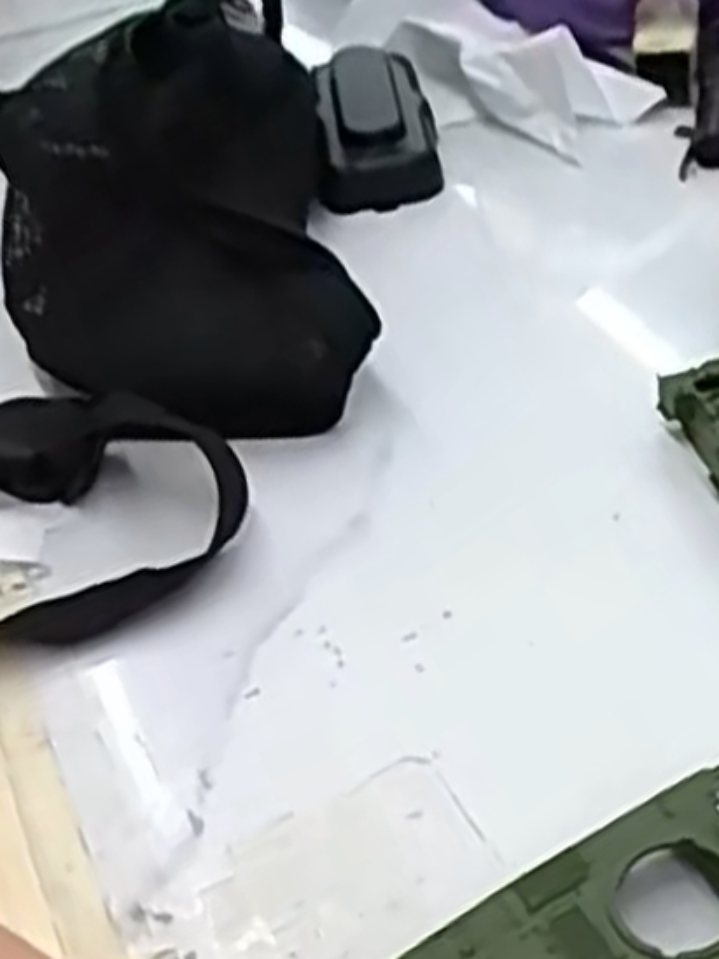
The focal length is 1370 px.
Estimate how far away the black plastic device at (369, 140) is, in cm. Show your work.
Opposite edges: (377, 47), (377, 212)
Physical size ≈ 7.0 cm
Size in the image = 212 - 47 = 165 px
Distance from the camera = focal length * physical size / size in the image = 1370 * 7.0 / 165 = 58.1 cm
